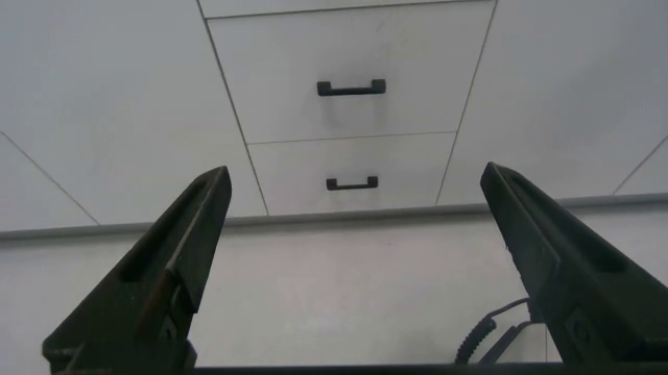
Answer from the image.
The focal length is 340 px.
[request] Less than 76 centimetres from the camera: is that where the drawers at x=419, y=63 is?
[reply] Yes.
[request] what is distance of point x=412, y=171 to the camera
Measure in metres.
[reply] 0.674 metres.
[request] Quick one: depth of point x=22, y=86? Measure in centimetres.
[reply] 49.1 centimetres.
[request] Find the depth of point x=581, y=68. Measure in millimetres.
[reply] 514 millimetres.
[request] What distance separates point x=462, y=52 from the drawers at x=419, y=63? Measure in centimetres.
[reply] 6.3 centimetres.
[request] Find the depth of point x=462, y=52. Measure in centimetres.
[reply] 48.1 centimetres.
